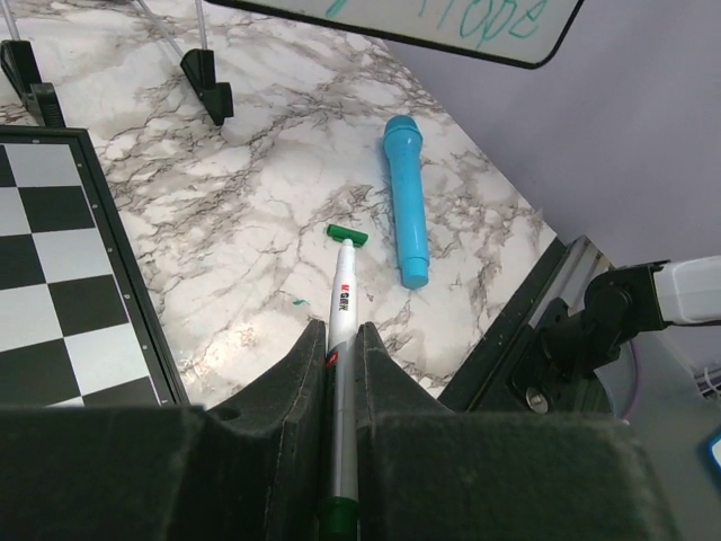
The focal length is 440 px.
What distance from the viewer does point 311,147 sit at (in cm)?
48.7

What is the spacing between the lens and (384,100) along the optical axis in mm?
633

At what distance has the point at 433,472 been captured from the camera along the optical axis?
3.1 centimetres

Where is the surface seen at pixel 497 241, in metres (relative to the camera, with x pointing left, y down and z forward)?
(-0.181, -0.046, 0.597)

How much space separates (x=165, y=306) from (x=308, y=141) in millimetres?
261

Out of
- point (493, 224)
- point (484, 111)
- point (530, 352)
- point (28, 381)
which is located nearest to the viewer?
point (28, 381)

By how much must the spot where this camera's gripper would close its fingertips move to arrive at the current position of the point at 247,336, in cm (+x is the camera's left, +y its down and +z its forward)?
(8.0, 2.6, 17.9)

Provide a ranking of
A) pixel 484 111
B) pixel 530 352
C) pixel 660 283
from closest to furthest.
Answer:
pixel 660 283, pixel 530 352, pixel 484 111

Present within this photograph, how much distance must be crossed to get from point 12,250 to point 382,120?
0.46 m

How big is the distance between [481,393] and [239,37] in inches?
19.23

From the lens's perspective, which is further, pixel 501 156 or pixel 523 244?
pixel 501 156

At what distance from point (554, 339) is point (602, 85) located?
397 millimetres

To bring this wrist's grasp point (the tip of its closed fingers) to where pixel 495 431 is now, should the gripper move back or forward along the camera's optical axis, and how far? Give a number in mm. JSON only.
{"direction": "back", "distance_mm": 116}

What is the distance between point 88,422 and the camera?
33 mm

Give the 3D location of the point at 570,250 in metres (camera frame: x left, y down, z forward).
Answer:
(-0.336, -0.041, 0.712)

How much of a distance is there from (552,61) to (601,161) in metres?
0.17

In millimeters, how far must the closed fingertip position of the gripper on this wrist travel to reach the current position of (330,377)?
51

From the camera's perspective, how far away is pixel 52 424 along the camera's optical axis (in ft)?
0.11

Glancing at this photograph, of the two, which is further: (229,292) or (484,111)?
(484,111)

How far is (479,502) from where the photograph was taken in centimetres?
3.0

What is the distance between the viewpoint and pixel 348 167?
0.50 m

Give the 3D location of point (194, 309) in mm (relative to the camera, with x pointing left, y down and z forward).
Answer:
(122, 24, 317)

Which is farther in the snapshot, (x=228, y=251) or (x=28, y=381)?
(x=228, y=251)

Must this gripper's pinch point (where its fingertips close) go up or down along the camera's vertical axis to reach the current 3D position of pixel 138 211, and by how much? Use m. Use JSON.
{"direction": "up", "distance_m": 0.068}

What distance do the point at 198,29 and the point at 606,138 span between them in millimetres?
575

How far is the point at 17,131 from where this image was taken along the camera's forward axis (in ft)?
0.96

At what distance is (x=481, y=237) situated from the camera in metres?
0.58
